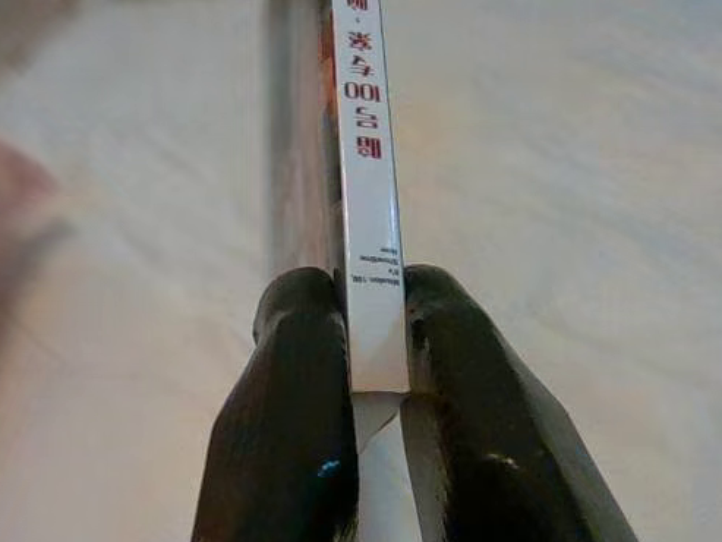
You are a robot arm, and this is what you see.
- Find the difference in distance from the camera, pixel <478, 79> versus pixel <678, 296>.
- Roughly 25.1 cm
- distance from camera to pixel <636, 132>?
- Roughly 45.8 cm
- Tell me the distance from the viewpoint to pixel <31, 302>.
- Roughly 33.1 cm
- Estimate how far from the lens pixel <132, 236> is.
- Roughly 38.5 cm
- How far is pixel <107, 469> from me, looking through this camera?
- Roughly 24.0 cm
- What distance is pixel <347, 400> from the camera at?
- Roughly 6.6 cm
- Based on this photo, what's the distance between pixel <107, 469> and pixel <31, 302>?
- Roughly 14.0 cm
